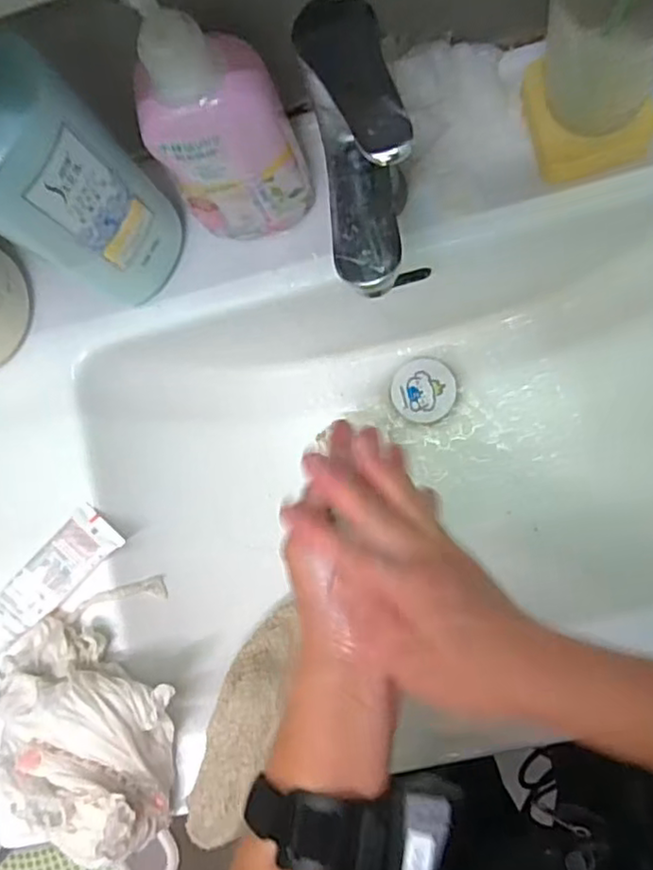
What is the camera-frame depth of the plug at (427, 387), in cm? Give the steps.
Opposite edges: (388, 391), (459, 391)
Actual size across the view ≈ 6.9 cm
Size in the image = 459 − 388 = 71 px
Focal length ≈ 640 px
Depth = focal length × actual size ÷ size in the image = 640 × 6.9 ÷ 71 = 62.2 cm
